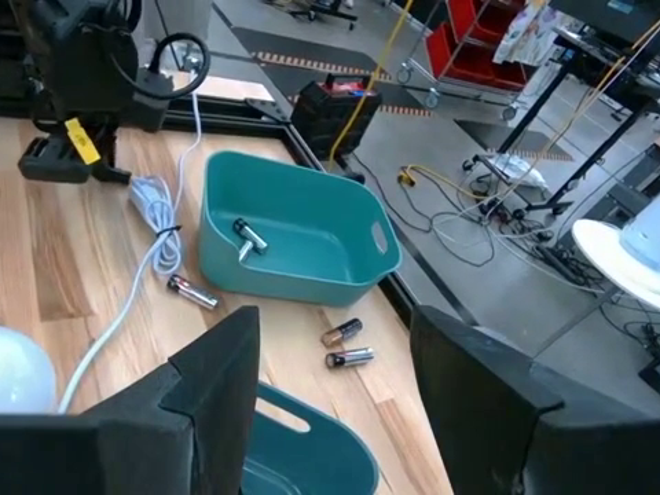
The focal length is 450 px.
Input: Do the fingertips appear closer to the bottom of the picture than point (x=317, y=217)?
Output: Yes.
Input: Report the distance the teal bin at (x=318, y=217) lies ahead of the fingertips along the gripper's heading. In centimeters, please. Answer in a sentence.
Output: Ignoring sideways offset, the teal bin at (x=318, y=217) is ahead of the fingertips along the gripper's pointing direction by 43.4 cm.
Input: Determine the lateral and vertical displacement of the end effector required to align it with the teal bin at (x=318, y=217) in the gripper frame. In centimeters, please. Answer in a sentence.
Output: To center the teal bin at (x=318, y=217) on the tool axis, the gripper moves 2.1 cm right and 10.2 cm down.
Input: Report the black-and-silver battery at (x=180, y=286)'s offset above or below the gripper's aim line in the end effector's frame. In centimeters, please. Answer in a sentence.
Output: In gripper coordinates, the vertical correction needed to align with the black-and-silver battery at (x=180, y=286) is 12.5 cm down.
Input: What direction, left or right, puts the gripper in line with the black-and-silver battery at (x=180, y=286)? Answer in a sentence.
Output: From the hand's current position, the black-and-silver battery at (x=180, y=286) is to the left.
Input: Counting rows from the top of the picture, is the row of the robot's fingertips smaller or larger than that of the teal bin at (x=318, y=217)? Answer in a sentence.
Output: The row number is larger for the robot's fingertips.
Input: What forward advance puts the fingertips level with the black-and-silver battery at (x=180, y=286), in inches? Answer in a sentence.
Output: Measured along the approach axis, the fingertips are short of the black-and-silver battery at (x=180, y=286) by 11.2 in.
